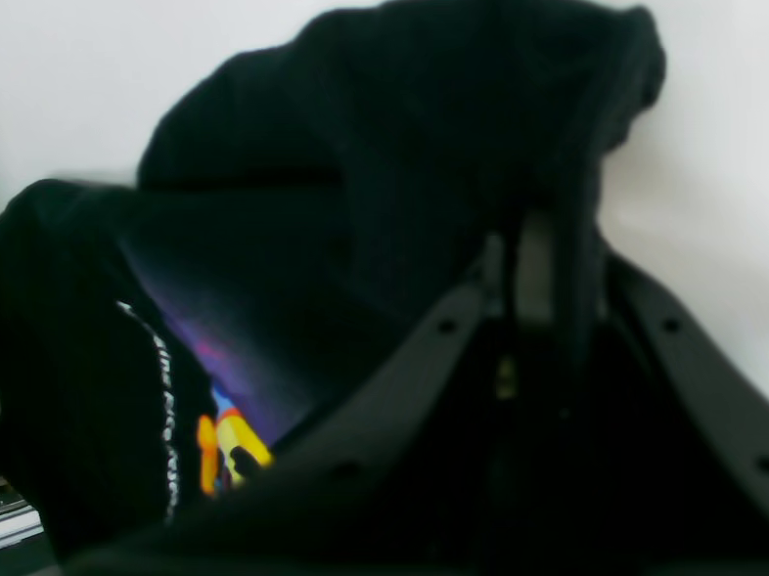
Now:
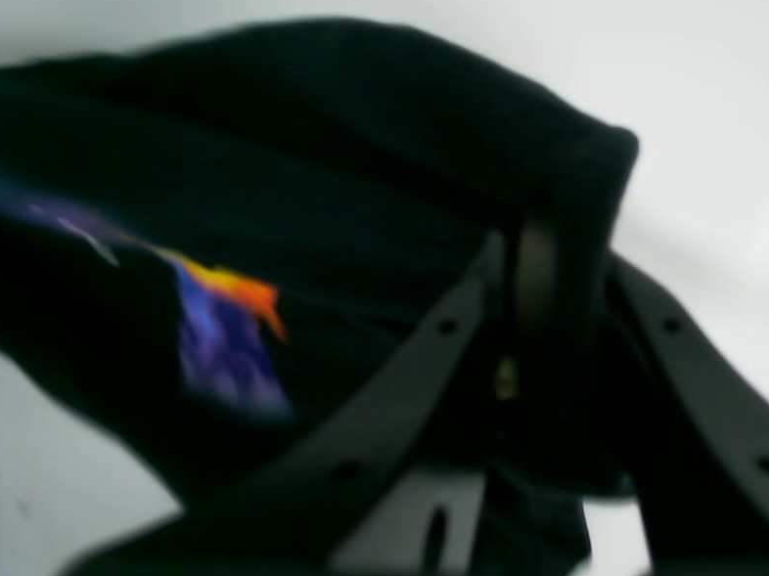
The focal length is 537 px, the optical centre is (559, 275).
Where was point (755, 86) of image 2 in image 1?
out of view
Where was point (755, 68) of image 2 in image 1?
out of view
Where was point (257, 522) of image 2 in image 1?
on the gripper
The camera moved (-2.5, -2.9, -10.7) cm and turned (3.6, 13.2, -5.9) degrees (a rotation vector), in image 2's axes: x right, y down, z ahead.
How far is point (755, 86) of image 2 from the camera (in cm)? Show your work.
Same point in image 1: out of view, so can't triangulate
Estimated depth ≈ 22.3 cm
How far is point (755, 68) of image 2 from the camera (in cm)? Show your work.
Same point in image 1: out of view, so can't triangulate
Estimated depth ≈ 22.2 cm
